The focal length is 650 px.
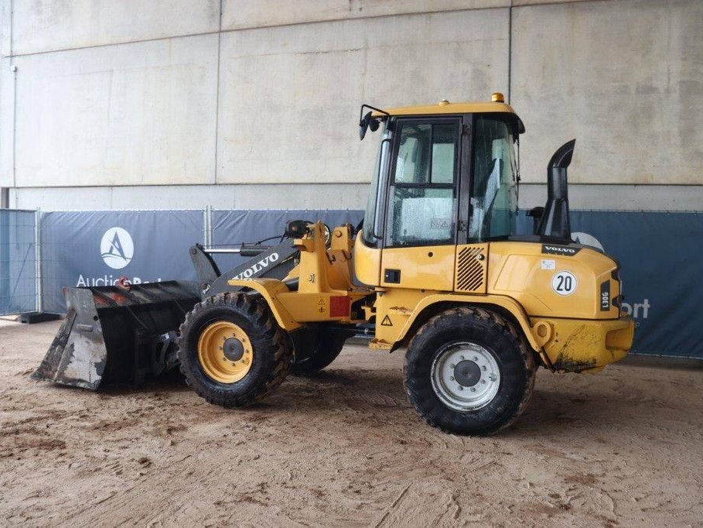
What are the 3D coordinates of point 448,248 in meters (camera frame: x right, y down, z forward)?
(0.78, -0.13, 5.25)

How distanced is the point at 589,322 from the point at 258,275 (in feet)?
10.4

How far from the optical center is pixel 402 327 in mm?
5531

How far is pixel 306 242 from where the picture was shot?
5.96m

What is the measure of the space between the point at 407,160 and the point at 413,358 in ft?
5.39

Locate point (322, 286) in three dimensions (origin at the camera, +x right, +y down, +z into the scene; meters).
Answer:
(-0.27, 0.21, 6.06)

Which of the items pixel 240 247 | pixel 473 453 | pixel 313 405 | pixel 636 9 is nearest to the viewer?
pixel 473 453

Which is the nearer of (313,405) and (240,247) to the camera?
(313,405)

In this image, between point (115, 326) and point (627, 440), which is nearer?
point (627, 440)

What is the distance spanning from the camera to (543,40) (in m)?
9.81

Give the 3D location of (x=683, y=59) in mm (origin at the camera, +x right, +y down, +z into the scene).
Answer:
(4703, -2900, 9244)

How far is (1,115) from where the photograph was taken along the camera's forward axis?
43.9ft

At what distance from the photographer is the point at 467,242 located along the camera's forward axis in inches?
205

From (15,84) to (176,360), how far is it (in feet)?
32.0

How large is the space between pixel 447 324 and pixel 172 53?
905cm

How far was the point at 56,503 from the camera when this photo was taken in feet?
12.5

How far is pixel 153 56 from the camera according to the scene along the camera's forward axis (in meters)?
12.1

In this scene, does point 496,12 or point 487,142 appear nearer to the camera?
point 487,142

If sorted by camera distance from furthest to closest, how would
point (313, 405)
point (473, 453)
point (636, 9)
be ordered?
point (636, 9), point (313, 405), point (473, 453)

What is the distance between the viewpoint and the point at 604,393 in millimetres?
6991

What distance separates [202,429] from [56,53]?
1060 cm

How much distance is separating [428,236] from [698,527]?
2725 millimetres

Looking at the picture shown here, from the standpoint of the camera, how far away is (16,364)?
7.74 meters
